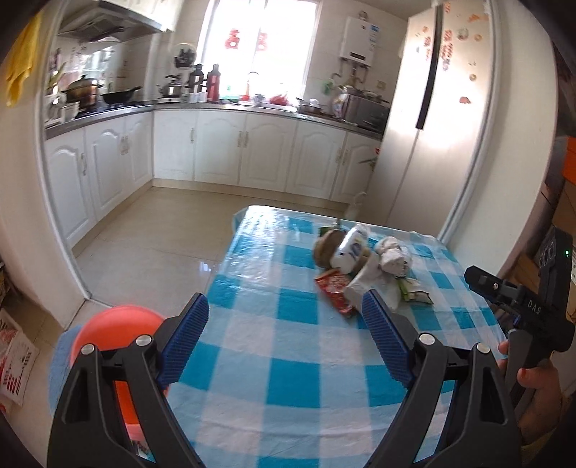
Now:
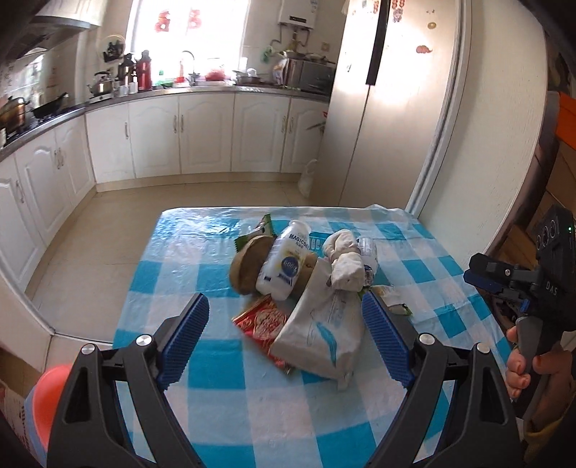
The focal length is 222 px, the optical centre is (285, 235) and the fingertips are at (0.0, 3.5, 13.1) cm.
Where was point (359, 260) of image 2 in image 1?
[401, 254]
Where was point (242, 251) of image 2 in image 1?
[325, 236]
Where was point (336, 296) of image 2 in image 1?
[383, 277]
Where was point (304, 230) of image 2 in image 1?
[366, 230]
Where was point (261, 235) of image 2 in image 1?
[337, 229]
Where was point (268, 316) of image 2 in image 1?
[338, 280]
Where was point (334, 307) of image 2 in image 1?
[381, 282]
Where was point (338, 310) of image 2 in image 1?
[384, 285]
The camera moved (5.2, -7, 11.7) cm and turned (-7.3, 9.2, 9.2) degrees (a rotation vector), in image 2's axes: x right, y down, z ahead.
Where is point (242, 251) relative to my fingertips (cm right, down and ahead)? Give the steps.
In image 1: (325, 236)
Lens distortion: small
Corrected for the turn = (325, 236) rotated by (7.3, -9.2, -9.2) degrees = (287, 204)
Disparity in y = 204 − 251 = -47 px
Pixels from centre = 204 − 235 = -31 px
Depth = (focal length × move down − pixels from centre × move ahead) / disparity = (222 × (-7) − (-31) × 11.7) / (-47) = (-1554 − (-362.7)) / (-47) = -1191.3 / (-47) = 25.3 cm
Right of the camera = (x − centre x) × depth / focal length = (242 − 285) × 25.3 / 222 = -4.9 cm
Down from the camera = (y − centre y) × depth / focal length = (251 − 235) × 25.3 / 222 = 1.8 cm
Offset = (right, down, depth) − fingertips = (-4.9, 1.8, 25.3) − (0.0, 3.5, 13.1) = (-4.9, -1.7, 12.2) cm
Between the fingers? no
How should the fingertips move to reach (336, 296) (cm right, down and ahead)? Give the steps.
In image 1: (383, 277)
Lens distortion: small
Corrected for the turn = (383, 277) rotated by (7.3, -9.2, -9.2) degrees = (345, 234)
Disparity in y = 234 − 296 = -62 px
Pixels from centre = 234 − 235 = -1 px
Depth = (focal length × move down − pixels from centre × move ahead) / disparity = (222 × (-7) − (-1) × 11.7) / (-62) = (-1554 − (-11.7)) / (-62) = -1542.3 / (-62) = 24.9 cm
Right of the camera ≈ 6.0 cm
Down from the camera ≈ 7.2 cm
Offset = (right, down, depth) − fingertips = (6.0, 7.2, 24.9) − (0.0, 3.5, 13.1) = (6.0, 3.7, 11.8) cm
Between the fingers? no
